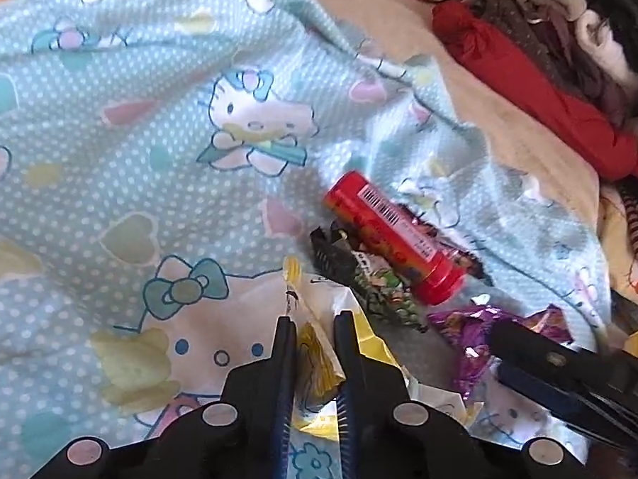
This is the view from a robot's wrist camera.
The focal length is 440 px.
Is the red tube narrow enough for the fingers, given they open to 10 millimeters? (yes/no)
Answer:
No
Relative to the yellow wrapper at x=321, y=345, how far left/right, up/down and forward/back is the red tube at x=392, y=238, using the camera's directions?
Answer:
Right 44 millimeters; up 22 millimeters; forward 144 millimeters
